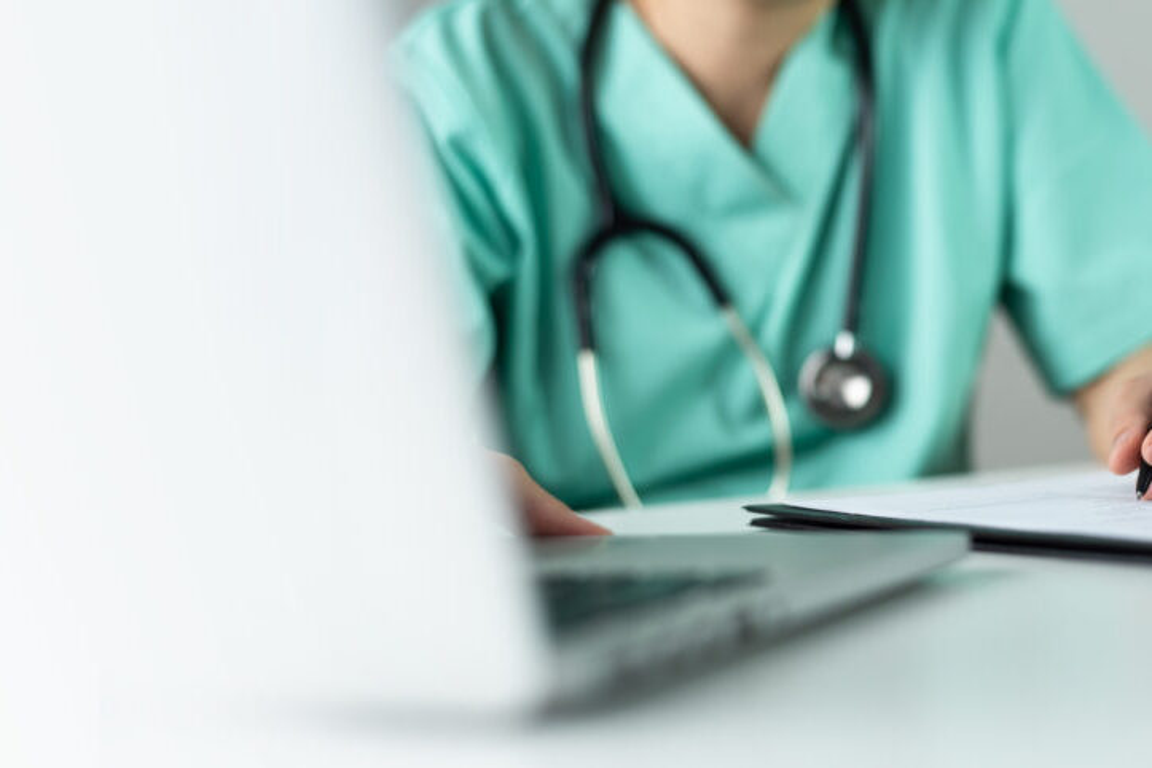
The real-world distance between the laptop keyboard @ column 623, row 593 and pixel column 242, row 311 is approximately 21.0 cm.
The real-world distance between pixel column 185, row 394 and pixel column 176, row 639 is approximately 10.1 cm.
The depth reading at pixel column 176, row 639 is 76.5 cm.
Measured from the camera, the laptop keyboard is 82.5 cm away.
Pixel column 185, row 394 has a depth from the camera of 74.2 cm.
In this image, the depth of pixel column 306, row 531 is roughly 74.1 cm.
